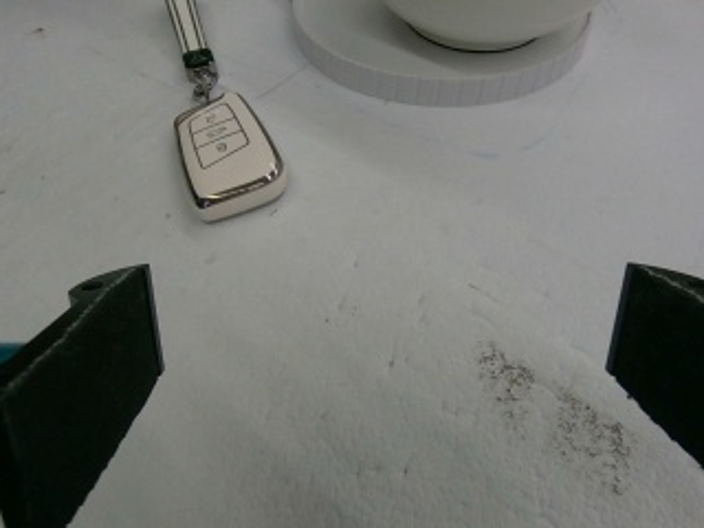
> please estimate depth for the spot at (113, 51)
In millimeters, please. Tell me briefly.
Looking through the camera, the spot at (113, 51) is about 271 mm away.
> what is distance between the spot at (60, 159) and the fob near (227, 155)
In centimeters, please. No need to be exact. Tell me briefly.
As the crow flies, the spot at (60, 159) to the fob near (227, 155) is 9 cm.
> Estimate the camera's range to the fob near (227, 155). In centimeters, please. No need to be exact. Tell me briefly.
Along the camera's viewing axis, the fob near (227, 155) is 19 cm out.
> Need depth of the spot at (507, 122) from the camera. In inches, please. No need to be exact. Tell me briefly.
Relative to the camera, the spot at (507, 122) sits at a depth of 9 in.
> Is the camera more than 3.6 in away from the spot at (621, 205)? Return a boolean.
True
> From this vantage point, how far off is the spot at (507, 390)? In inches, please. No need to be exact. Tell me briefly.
The distance from the camera to the spot at (507, 390) is 6 in.
